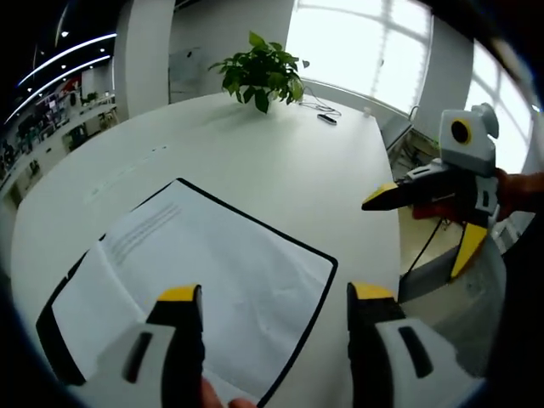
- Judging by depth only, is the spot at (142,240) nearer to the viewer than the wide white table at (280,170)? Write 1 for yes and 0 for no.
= 1
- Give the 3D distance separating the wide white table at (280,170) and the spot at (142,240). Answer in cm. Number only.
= 29.6
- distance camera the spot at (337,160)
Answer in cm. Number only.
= 46.4
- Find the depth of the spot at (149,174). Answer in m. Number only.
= 0.317
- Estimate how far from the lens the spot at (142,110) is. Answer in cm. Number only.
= 179.3
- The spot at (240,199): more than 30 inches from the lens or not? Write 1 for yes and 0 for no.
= 0
